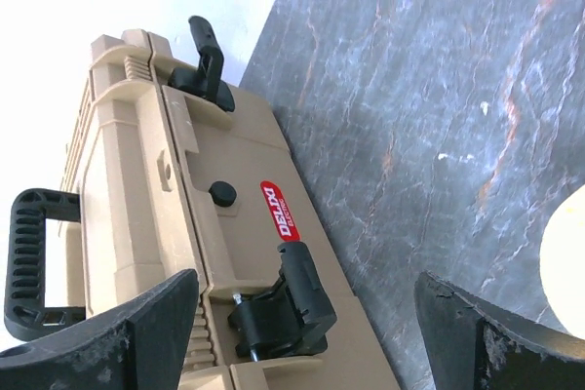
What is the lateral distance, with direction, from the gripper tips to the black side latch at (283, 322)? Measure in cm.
1.5 centimetres to the left
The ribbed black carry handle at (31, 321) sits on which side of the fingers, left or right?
left
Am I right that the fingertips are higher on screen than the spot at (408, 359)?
yes
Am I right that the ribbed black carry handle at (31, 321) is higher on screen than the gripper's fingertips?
no
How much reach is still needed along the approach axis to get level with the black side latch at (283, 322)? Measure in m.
0.031 metres
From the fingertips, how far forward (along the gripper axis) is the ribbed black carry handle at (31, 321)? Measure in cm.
5.0 centimetres
